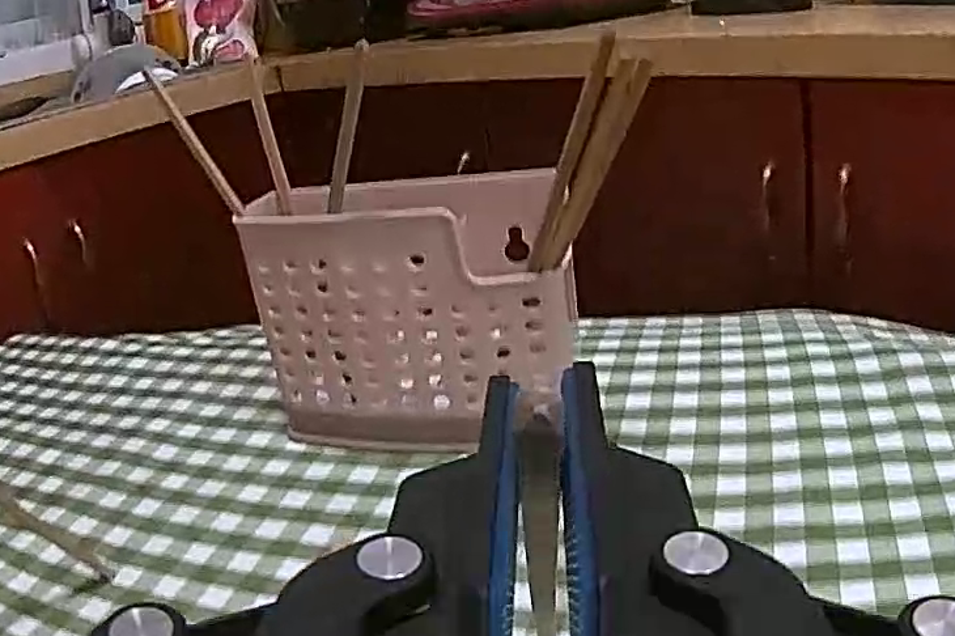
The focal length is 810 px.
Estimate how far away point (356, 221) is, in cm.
40.8
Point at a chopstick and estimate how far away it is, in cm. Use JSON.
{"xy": [84, 554], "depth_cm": 35.0}
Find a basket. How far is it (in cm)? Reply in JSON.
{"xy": [397, 300], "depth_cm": 42.0}
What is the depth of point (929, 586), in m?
0.282
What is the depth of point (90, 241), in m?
0.849
